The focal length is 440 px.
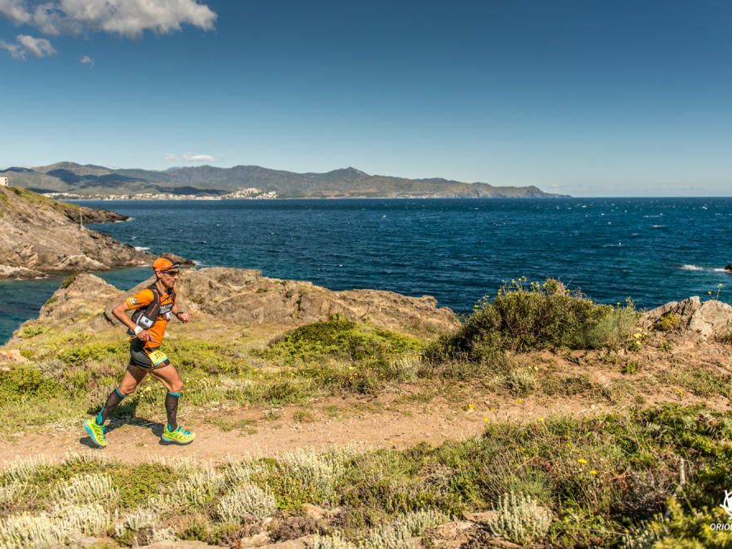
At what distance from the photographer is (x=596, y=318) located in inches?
422

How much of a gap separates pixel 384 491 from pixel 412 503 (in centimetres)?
44

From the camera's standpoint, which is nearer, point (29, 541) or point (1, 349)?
point (29, 541)

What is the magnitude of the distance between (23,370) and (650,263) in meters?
57.3

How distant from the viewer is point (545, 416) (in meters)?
7.74

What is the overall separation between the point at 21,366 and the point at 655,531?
48.3 ft

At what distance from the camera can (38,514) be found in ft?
18.2

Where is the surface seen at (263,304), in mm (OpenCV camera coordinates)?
(-4937, 1470, 21440)

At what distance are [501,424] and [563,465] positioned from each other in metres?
2.06

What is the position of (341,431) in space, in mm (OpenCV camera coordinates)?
(-446, 2862, 8081)

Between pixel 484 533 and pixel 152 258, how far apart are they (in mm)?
63512

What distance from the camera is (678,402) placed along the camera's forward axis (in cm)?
776

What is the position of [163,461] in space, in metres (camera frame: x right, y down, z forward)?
(-3.21, 2.96, 7.11)

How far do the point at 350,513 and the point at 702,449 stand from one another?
4300mm

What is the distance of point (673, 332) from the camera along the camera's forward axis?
10.7 m

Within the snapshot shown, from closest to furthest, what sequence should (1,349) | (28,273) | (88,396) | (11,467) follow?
(11,467)
(88,396)
(1,349)
(28,273)

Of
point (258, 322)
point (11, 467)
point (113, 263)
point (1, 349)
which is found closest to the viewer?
point (11, 467)

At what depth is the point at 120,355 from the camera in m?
13.2

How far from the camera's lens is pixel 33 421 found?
9005 millimetres

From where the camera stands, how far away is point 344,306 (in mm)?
21543

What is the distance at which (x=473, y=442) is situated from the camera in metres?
6.79

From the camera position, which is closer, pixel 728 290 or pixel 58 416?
pixel 58 416
